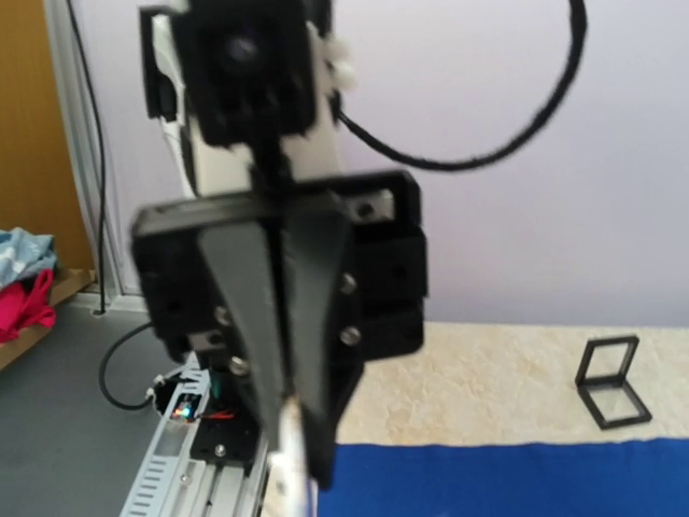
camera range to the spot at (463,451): 55.7 cm
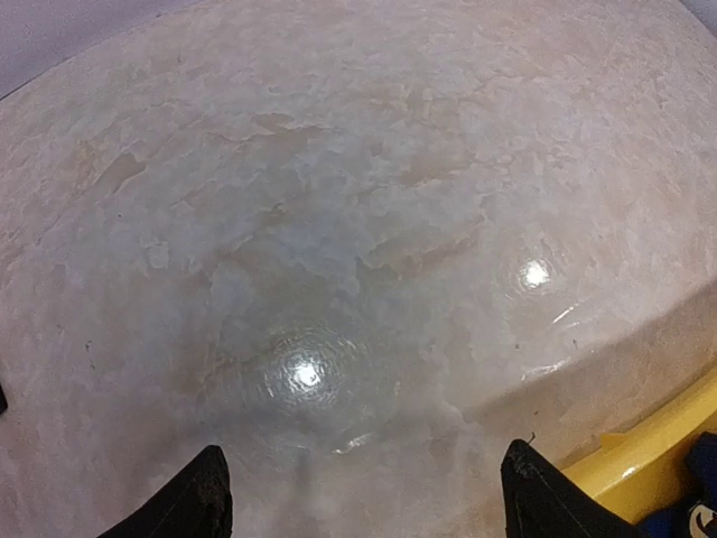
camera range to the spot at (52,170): 23.5 cm
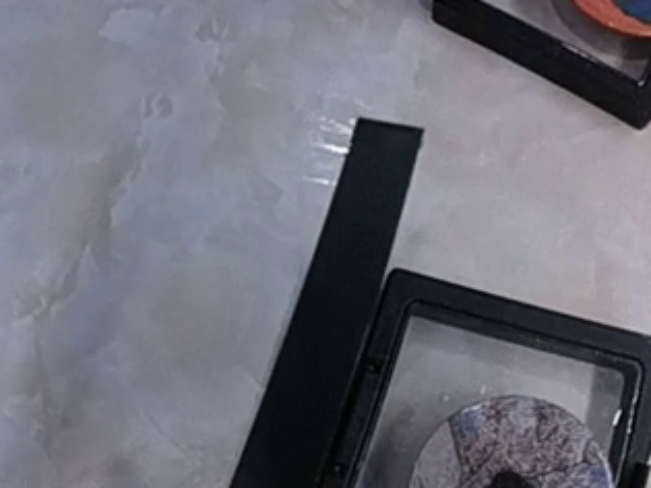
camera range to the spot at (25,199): 18.3 cm
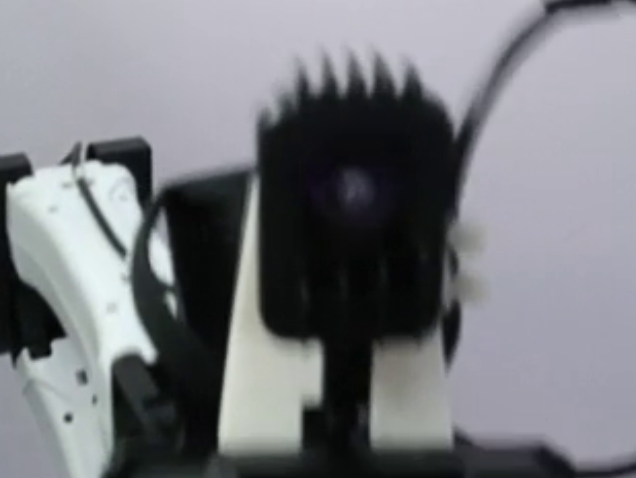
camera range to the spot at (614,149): 65.5 cm
